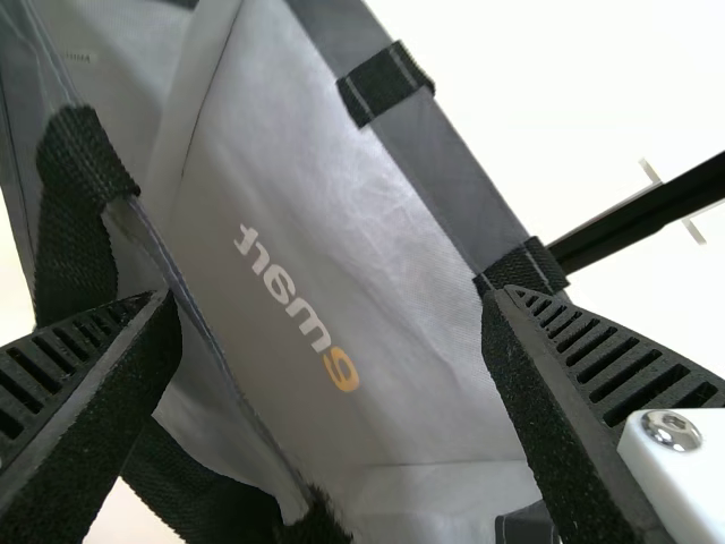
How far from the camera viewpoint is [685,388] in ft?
0.237

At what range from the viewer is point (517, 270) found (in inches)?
7.73

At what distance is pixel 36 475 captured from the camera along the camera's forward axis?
61mm

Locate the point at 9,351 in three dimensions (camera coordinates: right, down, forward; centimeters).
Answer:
(-6.4, 1.5, 8.0)

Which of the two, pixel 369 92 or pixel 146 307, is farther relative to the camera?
pixel 369 92

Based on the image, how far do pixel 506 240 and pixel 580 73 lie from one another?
1.125ft

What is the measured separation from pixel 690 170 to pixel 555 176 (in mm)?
126

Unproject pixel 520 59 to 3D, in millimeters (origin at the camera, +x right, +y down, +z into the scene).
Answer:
(170, -228, 476)

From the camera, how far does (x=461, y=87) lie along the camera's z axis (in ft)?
1.755

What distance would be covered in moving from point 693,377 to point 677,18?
17.29 inches

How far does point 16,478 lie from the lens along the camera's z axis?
6.1cm

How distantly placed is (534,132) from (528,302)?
1.471ft

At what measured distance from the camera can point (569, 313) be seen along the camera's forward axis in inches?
3.77

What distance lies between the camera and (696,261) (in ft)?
1.416

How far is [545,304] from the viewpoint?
10.3 cm

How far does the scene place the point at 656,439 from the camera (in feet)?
0.195

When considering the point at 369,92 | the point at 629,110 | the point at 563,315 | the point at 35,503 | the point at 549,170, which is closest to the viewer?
the point at 35,503

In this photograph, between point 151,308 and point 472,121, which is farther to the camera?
point 472,121

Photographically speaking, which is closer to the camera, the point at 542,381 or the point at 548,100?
the point at 542,381

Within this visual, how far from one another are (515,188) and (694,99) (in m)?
0.190

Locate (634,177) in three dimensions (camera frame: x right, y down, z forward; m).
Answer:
(0.272, -0.094, 0.441)

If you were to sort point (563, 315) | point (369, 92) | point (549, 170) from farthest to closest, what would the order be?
point (549, 170), point (369, 92), point (563, 315)
